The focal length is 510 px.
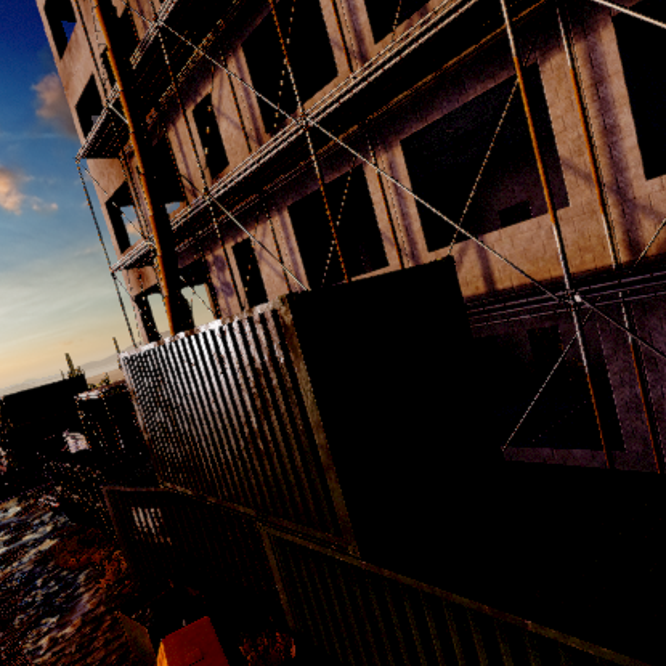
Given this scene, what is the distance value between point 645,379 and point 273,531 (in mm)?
5862

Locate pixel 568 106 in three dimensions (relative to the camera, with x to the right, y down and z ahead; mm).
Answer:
(3484, -3315, 7494)

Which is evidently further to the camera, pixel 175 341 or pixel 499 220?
pixel 499 220

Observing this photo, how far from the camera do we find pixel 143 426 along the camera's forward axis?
960 cm

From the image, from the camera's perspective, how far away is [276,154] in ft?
35.8

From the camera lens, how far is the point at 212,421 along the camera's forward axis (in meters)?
6.95

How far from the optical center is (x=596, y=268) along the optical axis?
7698 millimetres

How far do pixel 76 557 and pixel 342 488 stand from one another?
13.0 m

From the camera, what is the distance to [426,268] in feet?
19.6

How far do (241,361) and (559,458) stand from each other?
20.4 feet

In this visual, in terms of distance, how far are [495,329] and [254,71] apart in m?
8.88

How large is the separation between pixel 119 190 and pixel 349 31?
45.9 feet

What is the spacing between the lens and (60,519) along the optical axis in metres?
20.2

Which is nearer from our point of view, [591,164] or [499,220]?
[591,164]

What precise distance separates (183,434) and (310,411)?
3.78 metres

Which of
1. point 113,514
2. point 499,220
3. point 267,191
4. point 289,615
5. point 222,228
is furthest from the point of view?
point 499,220

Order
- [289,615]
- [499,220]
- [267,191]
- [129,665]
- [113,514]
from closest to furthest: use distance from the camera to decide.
[289,615]
[129,665]
[113,514]
[267,191]
[499,220]

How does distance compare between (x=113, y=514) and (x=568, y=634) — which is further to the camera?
(x=113, y=514)

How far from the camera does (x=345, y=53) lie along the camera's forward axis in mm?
10143

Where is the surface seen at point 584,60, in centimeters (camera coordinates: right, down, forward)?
(357, -383, 720)

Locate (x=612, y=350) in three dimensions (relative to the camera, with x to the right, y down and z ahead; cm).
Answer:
(438, 28, 778)

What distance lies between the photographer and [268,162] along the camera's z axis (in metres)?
11.3

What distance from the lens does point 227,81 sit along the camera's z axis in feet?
45.0
